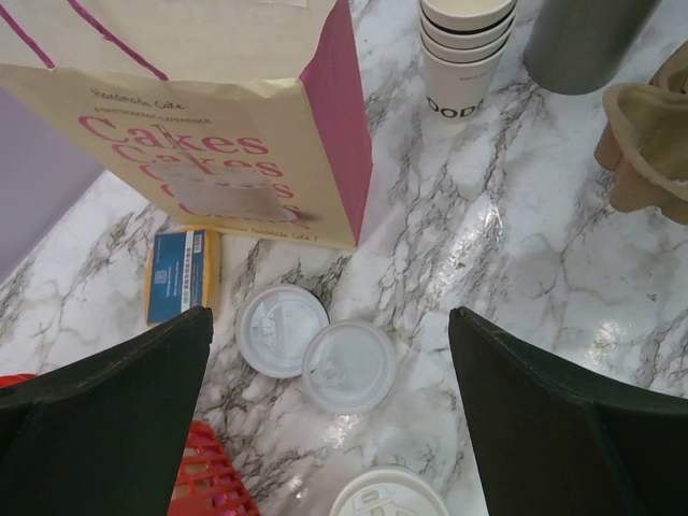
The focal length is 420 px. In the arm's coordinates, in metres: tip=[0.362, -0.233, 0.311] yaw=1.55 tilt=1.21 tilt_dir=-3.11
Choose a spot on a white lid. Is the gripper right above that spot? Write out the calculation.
White lid: at (349, 360)
Going straight down, the gripper lands at: (383, 376)
Error right in the picture ≈ -0.030 m
Error up in the picture ≈ 0.014 m
Picture right, in the arm's axes = (cos(yaw), sin(yaw)) = (cos(1.55), sin(1.55)) = (0.021, 1.000)
Picture up, in the arm's axes = (-sin(yaw), cos(yaw)) = (-1.000, 0.021)
Move = error right × picture right + error up × picture up = -0.030 × (0.021, 1.000) + 0.014 × (-1.000, 0.021) = (-0.015, -0.030) m
New position = tip + move = (0.362, -0.233) + (-0.015, -0.030) = (0.347, -0.263) m
Distance to move = √((-0.015)² + (-0.030)²) = 0.034 m
Lined up (within 0.02 m)? 0.034 ≥ 0.02, so no
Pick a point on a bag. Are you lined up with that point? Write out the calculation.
Bag: at (223, 106)
Going straight down, the gripper lands at: (383, 376)
Error right in the picture ≈ -0.069 m
Error up in the picture ≈ 0.129 m
Picture right, in the arm's axes = (cos(yaw), sin(yaw)) = (cos(1.55), sin(1.55)) = (0.021, 1.000)
Picture up, in the arm's axes = (-sin(yaw), cos(yaw)) = (-1.000, 0.021)
Move = error right × picture right + error up × picture up = -0.069 × (0.021, 1.000) + 0.129 × (-1.000, 0.021) = (-0.130, -0.066) m
New position = tip + move = (0.362, -0.233) + (-0.130, -0.066) = (0.232, -0.299) m
Distance to move = √((-0.130)² + (-0.066)²) = 0.146 m
Lined up (within 0.02 m)? 0.146 ≥ 0.02, so no
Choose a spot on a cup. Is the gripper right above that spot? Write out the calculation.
Cup: at (457, 86)
Going straight down, the gripper lands at: (383, 376)
Error right in the picture ≈ 0.087 m
Error up in the picture ≈ 0.273 m
Picture right, in the arm's axes = (cos(yaw), sin(yaw)) = (cos(1.55), sin(1.55)) = (0.021, 1.000)
Picture up, in the arm's axes = (-sin(yaw), cos(yaw)) = (-1.000, 0.021)
Move = error right × picture right + error up × picture up = 0.087 × (0.021, 1.000) + 0.273 × (-1.000, 0.021) = (-0.271, 0.093) m
New position = tip + move = (0.362, -0.233) + (-0.271, 0.093) = (0.091, -0.140) m
Distance to move = √((-0.271)² + 0.093²) = 0.287 m
Lined up (within 0.02 m)? 0.287 ≥ 0.02, so no
